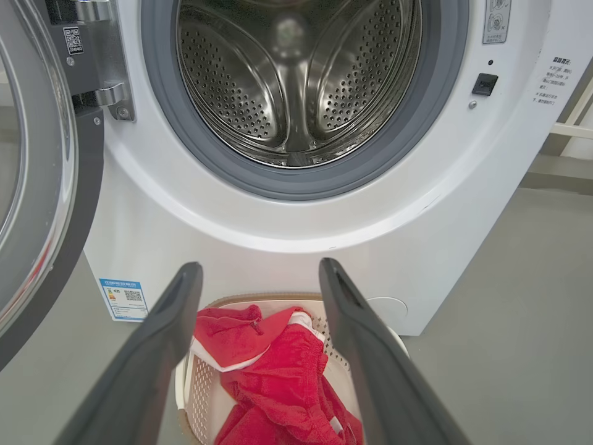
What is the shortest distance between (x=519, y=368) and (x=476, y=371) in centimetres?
8.6

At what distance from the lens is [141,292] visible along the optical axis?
1.517 ft

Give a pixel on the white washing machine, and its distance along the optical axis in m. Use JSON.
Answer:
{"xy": [165, 203], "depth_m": 0.367}

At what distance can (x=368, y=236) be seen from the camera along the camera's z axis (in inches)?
16.72

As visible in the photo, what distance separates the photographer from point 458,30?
28.8 cm

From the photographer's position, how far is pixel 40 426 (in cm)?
38.6

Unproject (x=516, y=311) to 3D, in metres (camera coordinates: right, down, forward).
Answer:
(0.466, 0.190, 0.676)

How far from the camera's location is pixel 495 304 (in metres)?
0.687

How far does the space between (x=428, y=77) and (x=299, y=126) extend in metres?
0.374

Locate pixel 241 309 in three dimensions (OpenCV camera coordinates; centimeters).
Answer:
(-8.1, 13.0, 44.8)

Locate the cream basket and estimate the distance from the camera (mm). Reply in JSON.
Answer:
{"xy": [196, 383], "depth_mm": 374}

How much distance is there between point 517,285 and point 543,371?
22.3 centimetres

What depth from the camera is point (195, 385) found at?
37.0 cm

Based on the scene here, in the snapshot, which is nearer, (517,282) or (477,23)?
(477,23)

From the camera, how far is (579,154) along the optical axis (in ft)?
3.933

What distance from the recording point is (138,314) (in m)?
0.499

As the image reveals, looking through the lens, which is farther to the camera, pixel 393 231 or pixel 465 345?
pixel 465 345

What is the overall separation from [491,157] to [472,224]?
0.099 metres

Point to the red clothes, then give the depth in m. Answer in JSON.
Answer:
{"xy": [275, 383], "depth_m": 0.399}

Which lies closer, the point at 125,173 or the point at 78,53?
the point at 78,53
